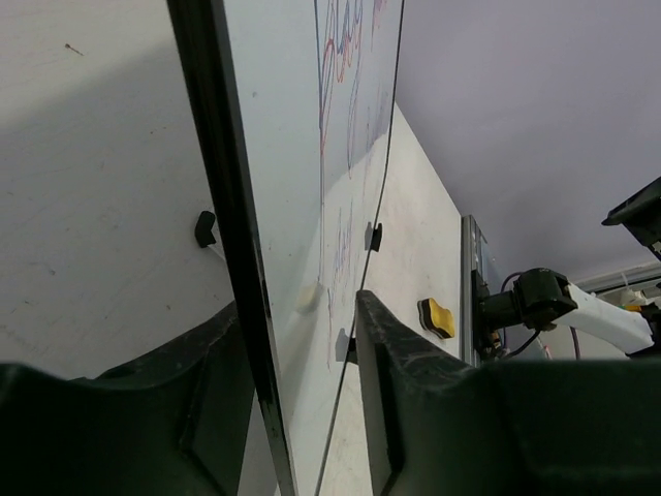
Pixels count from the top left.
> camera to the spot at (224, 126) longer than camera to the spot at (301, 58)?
no
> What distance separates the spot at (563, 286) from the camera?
668 millimetres
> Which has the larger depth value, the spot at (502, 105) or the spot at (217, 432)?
the spot at (502, 105)
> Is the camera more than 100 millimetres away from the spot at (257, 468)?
yes
